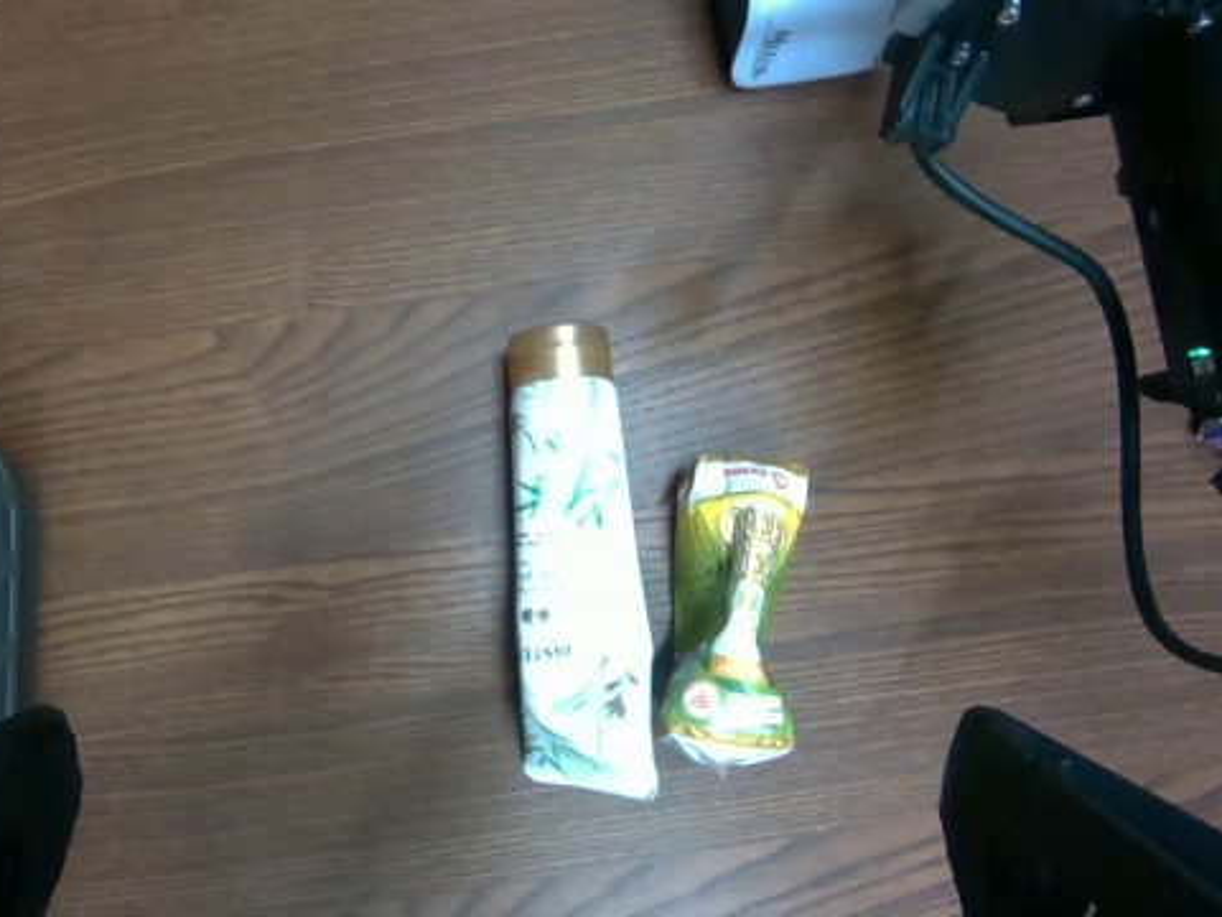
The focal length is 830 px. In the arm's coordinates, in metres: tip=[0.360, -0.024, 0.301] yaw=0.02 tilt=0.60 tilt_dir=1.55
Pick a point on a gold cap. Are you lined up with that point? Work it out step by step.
Gold cap: at (556, 352)
Spot straight below the gripper: (470, 622)
Offset right in the picture ≈ 0.036 m
Offset up in the picture ≈ 0.123 m
Picture right, in the arm's axes = (cos(yaw), sin(yaw)) = (cos(0.02), sin(0.02)) = (1.000, 0.020)
Picture up, in the arm's axes = (-sin(yaw), cos(yaw)) = (-0.020, 1.000)
Move = offset right × picture right + offset up × picture up = 0.036 × (1.000, 0.020) + 0.123 × (-0.020, 1.000) = (0.034, 0.124) m
Goal = tip + move = (0.360, -0.024) + (0.034, 0.124) = (0.394, 0.100) m
Distance to move = √(0.034² + 0.124²) = 0.129 m
Lined up (within 0.02 m)? 0.129 ≥ 0.02, so no
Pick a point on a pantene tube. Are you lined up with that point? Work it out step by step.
Pantene tube: at (579, 589)
Spot straight below the gripper: (470, 622)
Offset right in the picture ≈ 0.047 m
Offset up in the picture ≈ 0.017 m
Picture right, in the arm's axes = (cos(yaw), sin(yaw)) = (cos(0.02), sin(0.02)) = (1.000, 0.020)
Picture up, in the arm's axes = (-sin(yaw), cos(yaw)) = (-0.020, 1.000)
Move = offset right × picture right + offset up × picture up = 0.047 × (1.000, 0.020) + 0.017 × (-0.020, 1.000) = (0.047, 0.018) m
Goal = tip + move = (0.360, -0.024) + (0.047, 0.018) = (0.407, -0.006) m
Distance to move = √(0.047² + 0.018²) = 0.050 m
Lined up (within 0.02 m)? 0.050 ≥ 0.02, so no
